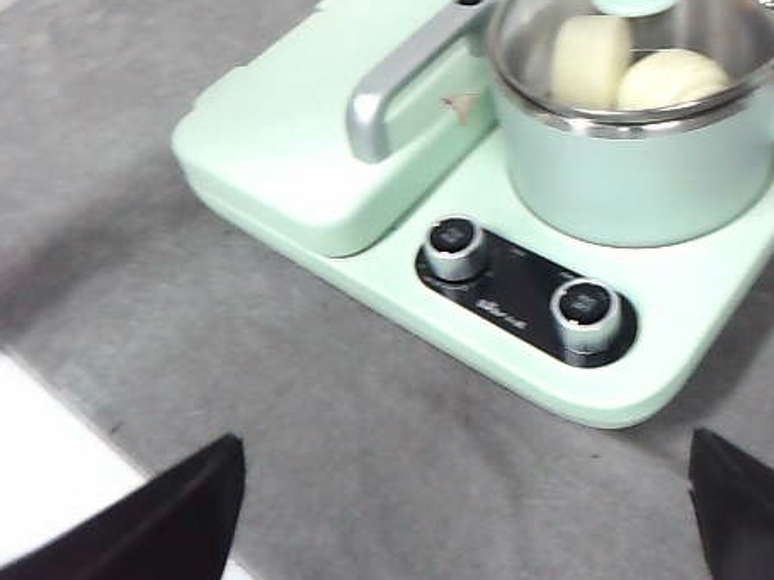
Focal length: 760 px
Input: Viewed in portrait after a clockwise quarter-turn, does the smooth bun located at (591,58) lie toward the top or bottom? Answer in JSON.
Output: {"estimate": "bottom"}
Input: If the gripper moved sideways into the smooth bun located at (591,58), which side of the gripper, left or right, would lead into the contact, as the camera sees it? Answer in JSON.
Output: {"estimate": "right"}
